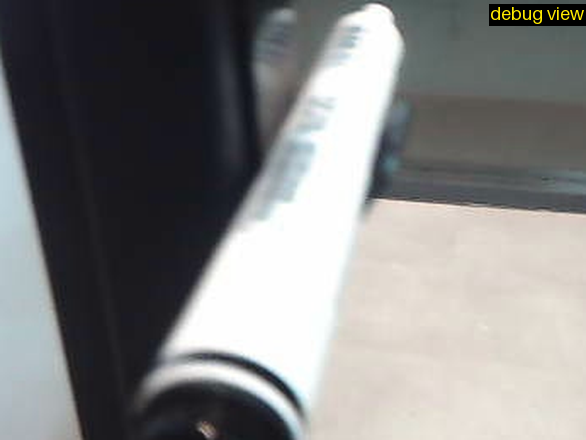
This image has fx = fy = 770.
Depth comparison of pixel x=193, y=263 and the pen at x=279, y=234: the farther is pixel x=193, y=263.
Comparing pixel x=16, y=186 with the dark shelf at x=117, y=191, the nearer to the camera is the dark shelf at x=117, y=191.
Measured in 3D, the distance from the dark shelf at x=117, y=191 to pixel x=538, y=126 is 1.673 metres.
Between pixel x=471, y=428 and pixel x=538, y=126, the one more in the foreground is pixel x=471, y=428.
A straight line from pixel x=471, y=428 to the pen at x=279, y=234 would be 1.212 metres long.
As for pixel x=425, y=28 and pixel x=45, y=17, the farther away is pixel x=425, y=28.
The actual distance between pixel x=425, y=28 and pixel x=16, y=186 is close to 1.568 metres.
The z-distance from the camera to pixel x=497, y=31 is 1.588 metres.
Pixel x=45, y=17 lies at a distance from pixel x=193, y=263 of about 0.036 metres.
